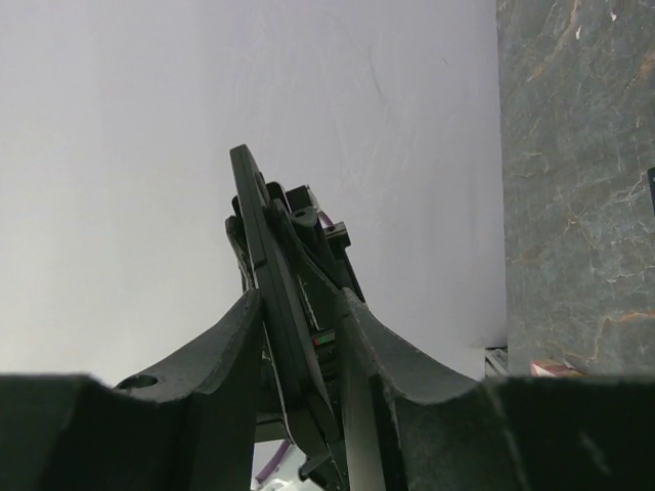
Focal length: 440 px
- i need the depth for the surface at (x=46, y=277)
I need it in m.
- Depth: 0.687m.
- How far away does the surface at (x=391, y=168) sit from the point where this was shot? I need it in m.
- The camera is 0.660m from the surface at (x=391, y=168).
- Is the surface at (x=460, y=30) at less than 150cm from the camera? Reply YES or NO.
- YES
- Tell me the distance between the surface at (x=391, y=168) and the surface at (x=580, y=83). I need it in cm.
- Just about 30.0cm.
